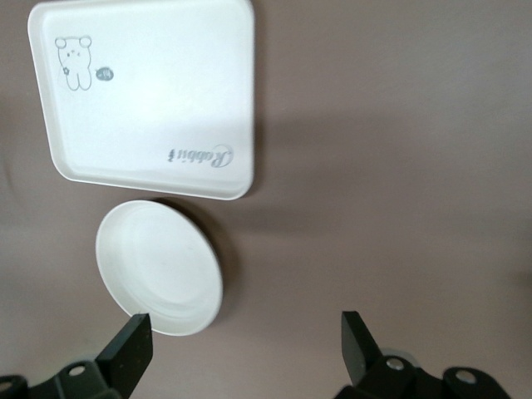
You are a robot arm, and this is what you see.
**With the camera held level facing north, which way from centre lies the tray @ (150, 96), east or west?**
West

**Left or right: which direction should I push the plate @ (159, 265) to widen its gap from the photo's centre line?**
Left

